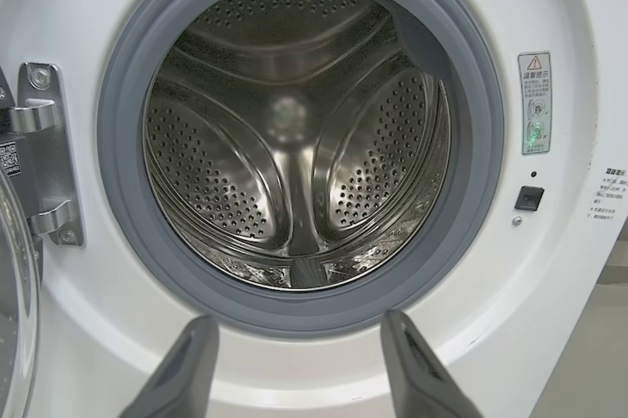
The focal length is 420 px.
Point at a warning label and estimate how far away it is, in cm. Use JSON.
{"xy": [536, 78], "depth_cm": 33.0}
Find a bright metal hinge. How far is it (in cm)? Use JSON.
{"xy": [23, 128], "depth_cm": 27.7}
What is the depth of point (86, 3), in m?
0.28
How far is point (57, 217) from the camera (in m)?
0.33
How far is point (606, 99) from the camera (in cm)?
32.6
